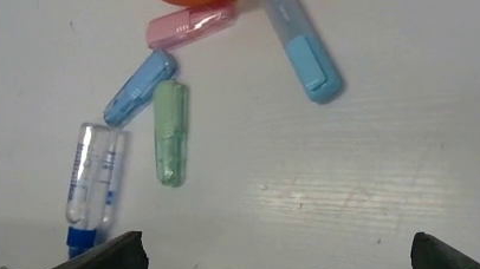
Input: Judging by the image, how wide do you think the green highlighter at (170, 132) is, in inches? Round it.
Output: The green highlighter at (170, 132): about 1 in.
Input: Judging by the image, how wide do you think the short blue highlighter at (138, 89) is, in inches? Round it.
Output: The short blue highlighter at (138, 89): about 1 in.
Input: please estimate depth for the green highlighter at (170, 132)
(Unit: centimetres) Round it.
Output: Approximately 37 cm.
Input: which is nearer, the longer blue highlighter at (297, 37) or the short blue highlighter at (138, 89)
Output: Closer: the longer blue highlighter
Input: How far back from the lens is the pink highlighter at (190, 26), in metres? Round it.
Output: Its depth is about 0.37 m.
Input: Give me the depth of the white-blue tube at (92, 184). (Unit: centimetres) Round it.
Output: The depth is 39 cm.
